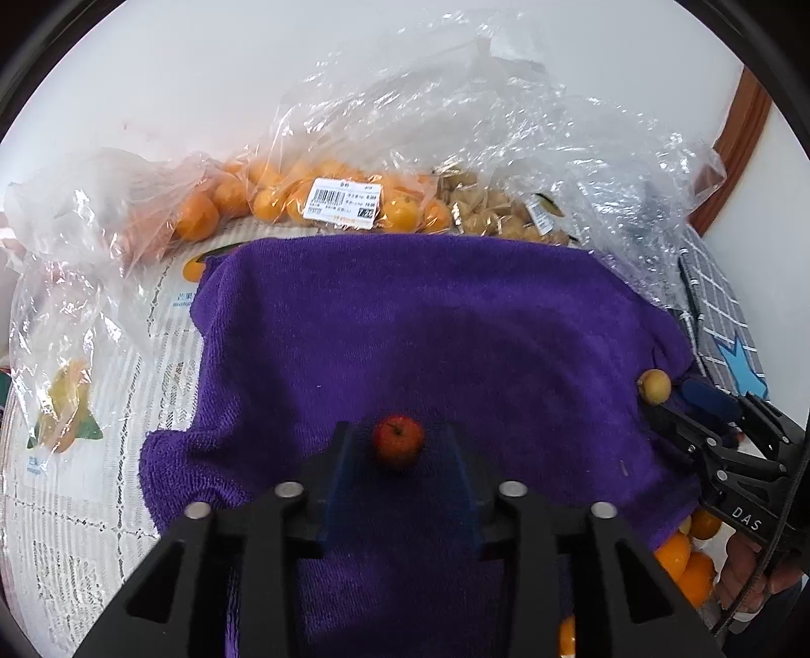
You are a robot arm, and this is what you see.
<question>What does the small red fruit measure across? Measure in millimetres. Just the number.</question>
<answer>21</answer>
